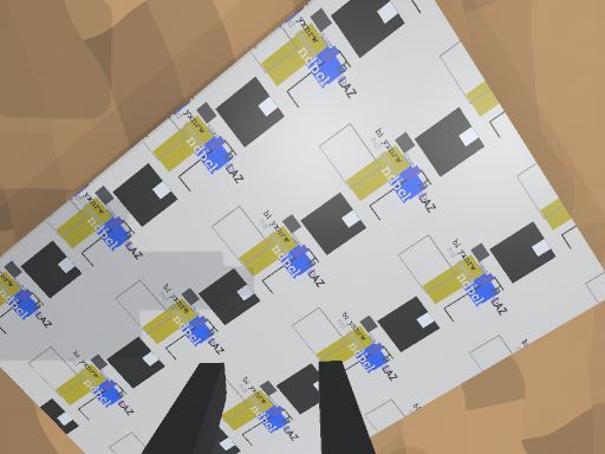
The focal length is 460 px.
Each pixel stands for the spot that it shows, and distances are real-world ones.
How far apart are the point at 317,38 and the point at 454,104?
5.2cm

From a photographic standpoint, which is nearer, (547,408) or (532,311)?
(532,311)

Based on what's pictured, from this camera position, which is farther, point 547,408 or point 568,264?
point 547,408

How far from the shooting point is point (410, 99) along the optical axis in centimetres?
15.8

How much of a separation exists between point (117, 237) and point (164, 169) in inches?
1.30

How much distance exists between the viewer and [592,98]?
0.542 ft

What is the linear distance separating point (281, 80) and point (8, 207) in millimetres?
123

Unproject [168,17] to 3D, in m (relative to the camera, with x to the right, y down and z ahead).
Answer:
(-0.048, -0.075, 0.165)

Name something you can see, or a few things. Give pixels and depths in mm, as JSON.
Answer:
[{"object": "book", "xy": [298, 244], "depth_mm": 173}]

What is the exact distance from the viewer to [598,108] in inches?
6.53

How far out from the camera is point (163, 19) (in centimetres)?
16.5

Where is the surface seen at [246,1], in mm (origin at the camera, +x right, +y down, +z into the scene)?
(-20, -80, 162)

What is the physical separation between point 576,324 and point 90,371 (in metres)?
0.202

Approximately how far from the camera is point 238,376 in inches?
7.44

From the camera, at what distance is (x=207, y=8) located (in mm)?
163

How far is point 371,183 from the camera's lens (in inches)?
6.54

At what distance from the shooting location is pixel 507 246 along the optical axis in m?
0.170
